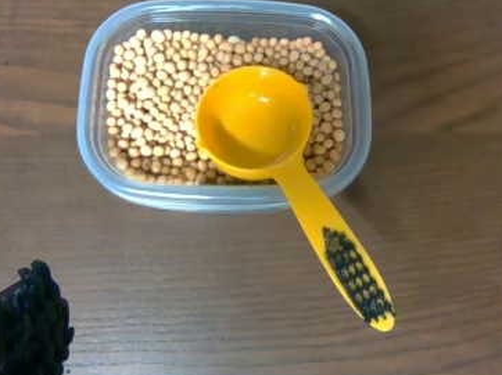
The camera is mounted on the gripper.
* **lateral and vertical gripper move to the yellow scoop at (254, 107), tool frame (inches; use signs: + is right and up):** [-0.4, -1.1]
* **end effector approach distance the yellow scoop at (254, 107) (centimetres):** 18.0
